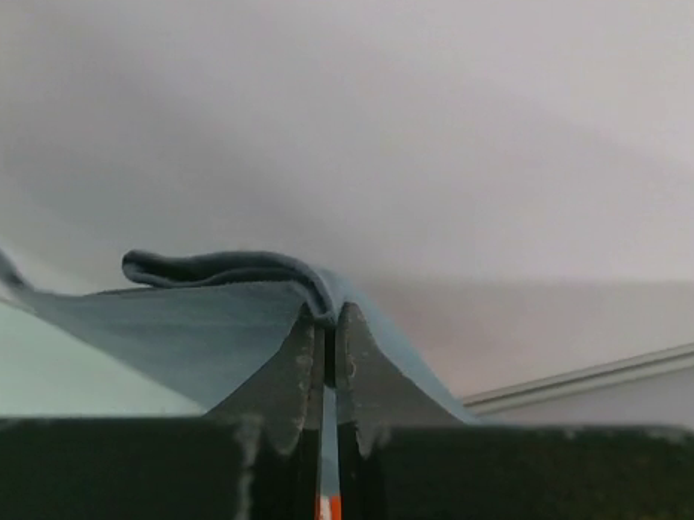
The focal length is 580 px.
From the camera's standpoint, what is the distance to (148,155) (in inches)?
14.96

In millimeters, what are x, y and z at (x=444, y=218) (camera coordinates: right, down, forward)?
(78, -35, 479)

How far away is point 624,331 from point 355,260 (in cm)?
43.4

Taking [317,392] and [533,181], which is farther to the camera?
[533,181]

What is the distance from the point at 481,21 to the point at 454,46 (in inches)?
0.79

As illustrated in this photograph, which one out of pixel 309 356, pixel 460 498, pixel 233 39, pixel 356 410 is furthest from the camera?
pixel 233 39

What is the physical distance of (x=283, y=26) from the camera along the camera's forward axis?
0.297 meters

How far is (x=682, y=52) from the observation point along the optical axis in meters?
0.342

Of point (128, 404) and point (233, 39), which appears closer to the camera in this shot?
point (233, 39)

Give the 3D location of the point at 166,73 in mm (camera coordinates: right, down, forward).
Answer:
(-101, -104, 319)

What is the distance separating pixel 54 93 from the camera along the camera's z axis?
1.066 ft

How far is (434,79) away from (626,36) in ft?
0.358

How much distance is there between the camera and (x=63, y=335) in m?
0.617

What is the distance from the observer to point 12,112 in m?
0.335

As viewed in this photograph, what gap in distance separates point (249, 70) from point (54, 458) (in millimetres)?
314

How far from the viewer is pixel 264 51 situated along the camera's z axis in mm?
311

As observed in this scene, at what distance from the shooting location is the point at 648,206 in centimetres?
49.3

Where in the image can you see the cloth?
(176, 322)
